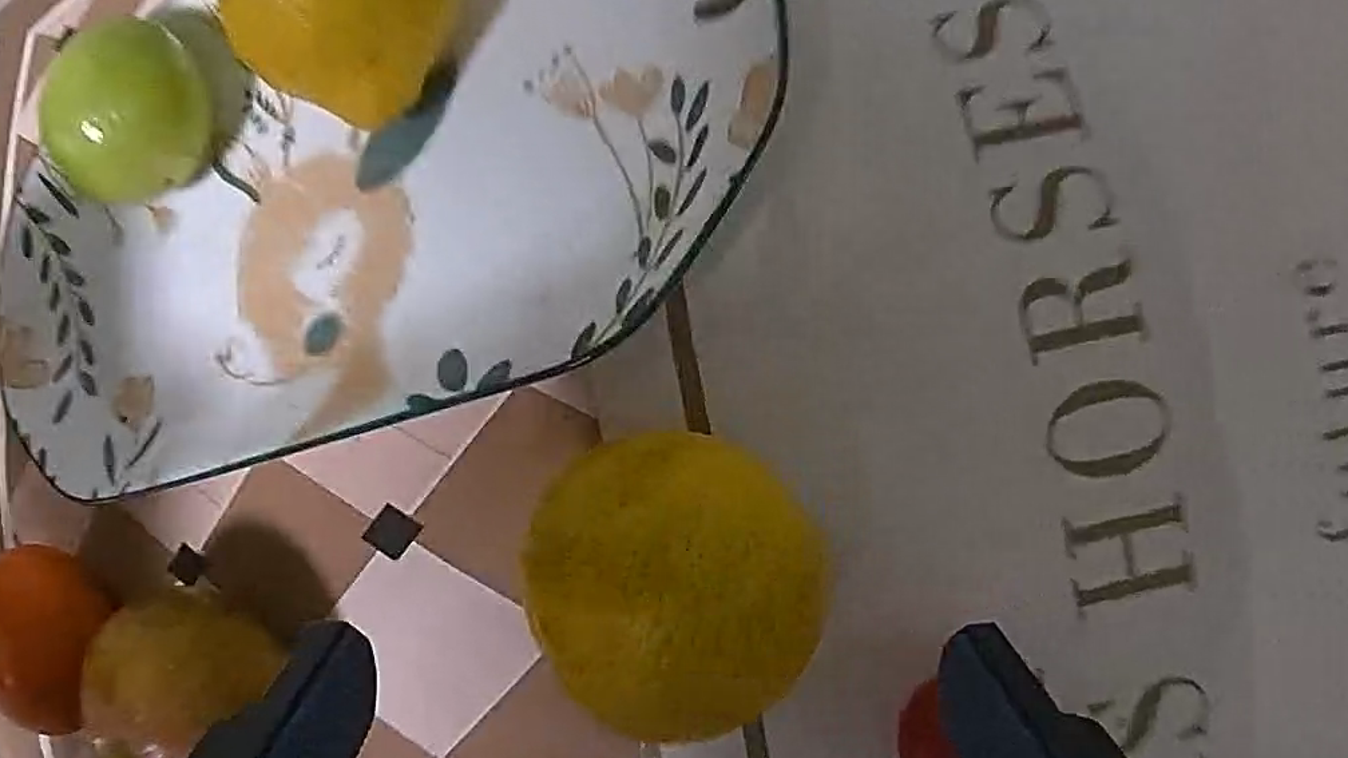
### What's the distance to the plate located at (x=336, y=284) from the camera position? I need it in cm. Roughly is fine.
Approximately 20 centimeters

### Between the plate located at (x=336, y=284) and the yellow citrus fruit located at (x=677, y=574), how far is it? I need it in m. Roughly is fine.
Approximately 0.13 meters

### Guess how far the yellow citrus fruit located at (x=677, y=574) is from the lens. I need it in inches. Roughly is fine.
Approximately 5 inches

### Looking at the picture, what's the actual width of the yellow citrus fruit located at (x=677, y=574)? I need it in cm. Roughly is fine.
Approximately 5 centimeters

